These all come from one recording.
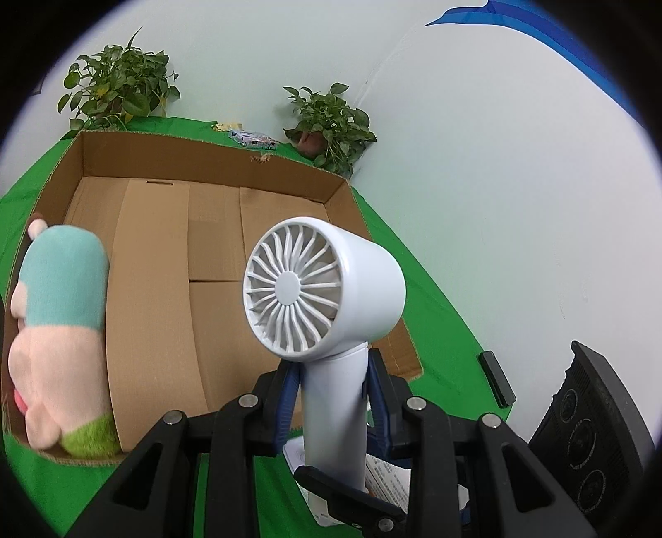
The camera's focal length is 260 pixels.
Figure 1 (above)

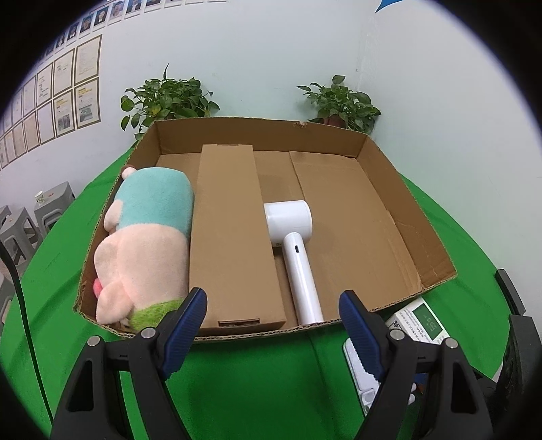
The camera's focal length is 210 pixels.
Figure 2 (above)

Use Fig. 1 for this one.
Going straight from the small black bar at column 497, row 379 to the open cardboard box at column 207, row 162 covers 76 cm.
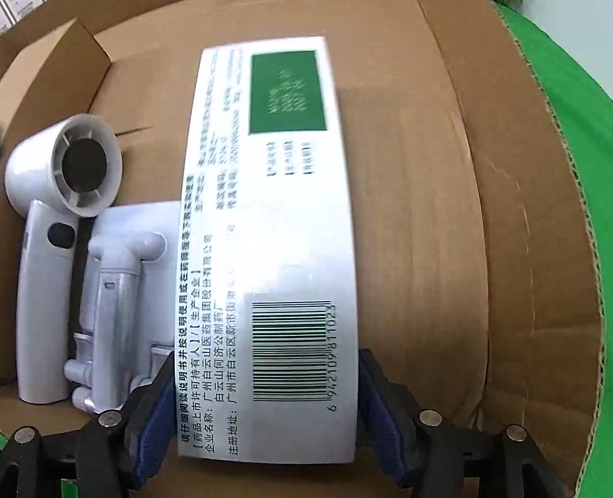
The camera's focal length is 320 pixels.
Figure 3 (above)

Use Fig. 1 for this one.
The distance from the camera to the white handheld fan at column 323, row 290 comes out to 9 cm.
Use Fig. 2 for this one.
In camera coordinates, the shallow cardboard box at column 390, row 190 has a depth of 36 cm.
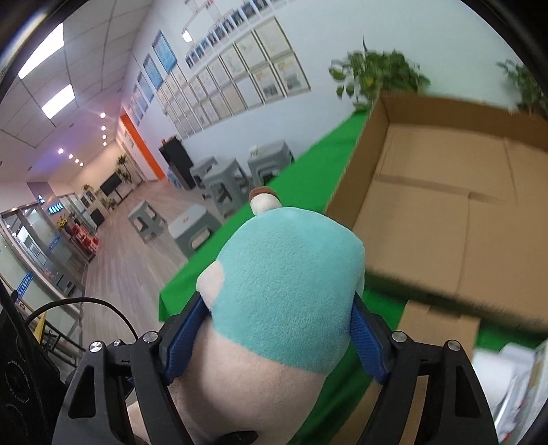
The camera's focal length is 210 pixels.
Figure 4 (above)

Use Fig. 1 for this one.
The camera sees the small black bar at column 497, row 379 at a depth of 52 cm.
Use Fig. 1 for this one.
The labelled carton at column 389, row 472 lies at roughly 22 cm from the camera.
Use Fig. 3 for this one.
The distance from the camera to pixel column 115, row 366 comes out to 11 cm.
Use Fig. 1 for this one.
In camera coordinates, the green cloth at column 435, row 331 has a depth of 55 cm.
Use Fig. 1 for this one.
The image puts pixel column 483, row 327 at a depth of 65 cm.
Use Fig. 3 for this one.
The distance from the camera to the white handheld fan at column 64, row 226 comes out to 13 cm.
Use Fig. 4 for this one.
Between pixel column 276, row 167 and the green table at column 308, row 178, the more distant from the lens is pixel column 276, row 167.
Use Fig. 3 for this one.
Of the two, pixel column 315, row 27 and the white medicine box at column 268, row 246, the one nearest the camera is the white medicine box at column 268, row 246.
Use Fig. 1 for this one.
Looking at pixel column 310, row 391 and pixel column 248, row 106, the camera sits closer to pixel column 310, row 391.
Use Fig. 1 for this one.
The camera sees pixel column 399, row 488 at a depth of 21 cm.
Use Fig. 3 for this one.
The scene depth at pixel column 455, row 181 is 14 cm.
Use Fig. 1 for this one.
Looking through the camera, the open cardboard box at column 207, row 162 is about 31 cm away.
